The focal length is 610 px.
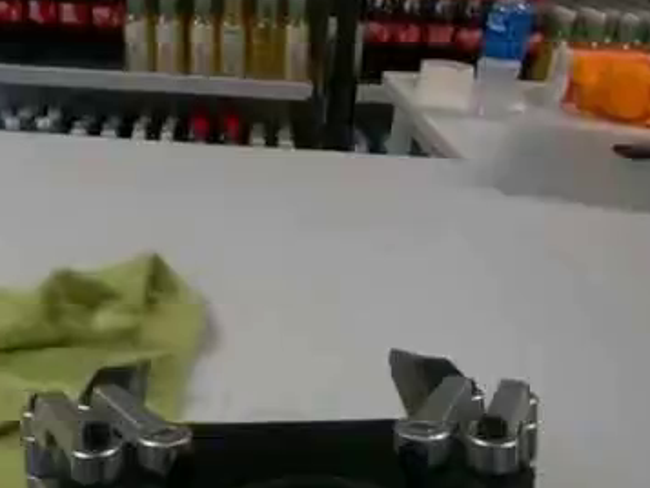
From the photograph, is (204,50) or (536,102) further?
(204,50)

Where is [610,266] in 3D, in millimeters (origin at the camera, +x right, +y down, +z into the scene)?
(235, 19, 526)

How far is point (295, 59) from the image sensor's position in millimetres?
1384

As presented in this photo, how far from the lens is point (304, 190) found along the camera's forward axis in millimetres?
609

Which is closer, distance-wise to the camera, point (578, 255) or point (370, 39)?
point (578, 255)

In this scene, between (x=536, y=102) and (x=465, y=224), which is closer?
(x=465, y=224)

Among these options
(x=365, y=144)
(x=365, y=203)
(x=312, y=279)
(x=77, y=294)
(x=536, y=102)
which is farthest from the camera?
(x=365, y=144)

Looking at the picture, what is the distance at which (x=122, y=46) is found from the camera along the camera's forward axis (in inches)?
53.39

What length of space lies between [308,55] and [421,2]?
0.917 ft

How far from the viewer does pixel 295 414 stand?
0.32 m

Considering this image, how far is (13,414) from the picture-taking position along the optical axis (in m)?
0.28

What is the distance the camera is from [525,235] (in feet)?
1.86

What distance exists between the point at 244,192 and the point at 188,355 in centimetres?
26.6

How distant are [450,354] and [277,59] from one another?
113.2 centimetres

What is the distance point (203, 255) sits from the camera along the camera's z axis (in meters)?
0.46

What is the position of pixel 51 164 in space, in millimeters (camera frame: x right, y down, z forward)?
(-282, -82, 595)

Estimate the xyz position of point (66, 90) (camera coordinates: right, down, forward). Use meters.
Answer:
(-0.684, -0.407, 1.525)

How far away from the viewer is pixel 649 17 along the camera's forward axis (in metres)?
1.48

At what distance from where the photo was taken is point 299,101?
1.54m

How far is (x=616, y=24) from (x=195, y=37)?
97.1 centimetres

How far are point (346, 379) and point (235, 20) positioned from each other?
1.17 meters

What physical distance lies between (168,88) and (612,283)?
110.5cm

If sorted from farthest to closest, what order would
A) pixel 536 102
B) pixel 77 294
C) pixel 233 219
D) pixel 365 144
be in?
pixel 365 144 → pixel 536 102 → pixel 233 219 → pixel 77 294
